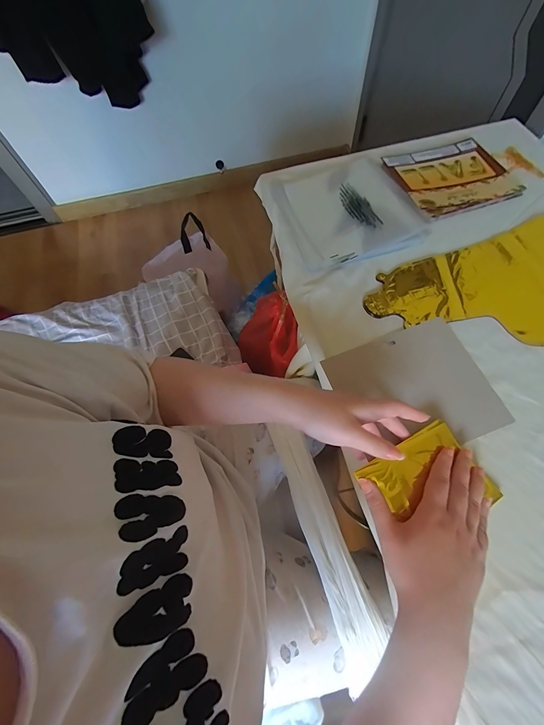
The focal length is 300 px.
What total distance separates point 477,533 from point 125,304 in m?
0.95

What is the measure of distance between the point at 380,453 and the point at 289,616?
13.06 inches

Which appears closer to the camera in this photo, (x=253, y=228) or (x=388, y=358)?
(x=388, y=358)

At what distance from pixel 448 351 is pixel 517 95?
3.042 ft

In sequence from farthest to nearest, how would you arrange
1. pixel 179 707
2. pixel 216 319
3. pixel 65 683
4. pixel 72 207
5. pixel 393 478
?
1. pixel 72 207
2. pixel 216 319
3. pixel 393 478
4. pixel 179 707
5. pixel 65 683

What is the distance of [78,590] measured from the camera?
167mm

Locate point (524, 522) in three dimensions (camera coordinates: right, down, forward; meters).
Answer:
(0.278, 0.176, 0.328)

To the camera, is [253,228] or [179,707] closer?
[179,707]

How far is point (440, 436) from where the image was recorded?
14.09 inches

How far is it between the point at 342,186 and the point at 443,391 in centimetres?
40.9

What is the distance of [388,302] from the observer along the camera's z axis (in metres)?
0.45

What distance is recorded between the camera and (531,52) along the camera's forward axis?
0.76 meters

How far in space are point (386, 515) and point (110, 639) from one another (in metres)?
0.25

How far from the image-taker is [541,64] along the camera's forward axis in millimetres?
746

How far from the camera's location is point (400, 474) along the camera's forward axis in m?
0.34

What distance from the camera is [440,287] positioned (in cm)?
46.1

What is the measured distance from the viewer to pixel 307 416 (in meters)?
0.30

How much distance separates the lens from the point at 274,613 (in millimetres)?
446

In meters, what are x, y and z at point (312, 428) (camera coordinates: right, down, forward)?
(0.041, 0.067, 0.303)

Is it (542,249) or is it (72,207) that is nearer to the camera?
(542,249)

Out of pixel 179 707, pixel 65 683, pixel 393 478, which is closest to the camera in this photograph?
pixel 65 683

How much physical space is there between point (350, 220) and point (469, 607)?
1.738ft

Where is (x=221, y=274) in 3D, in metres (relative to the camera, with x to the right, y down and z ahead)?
(-0.214, -0.371, 1.258)
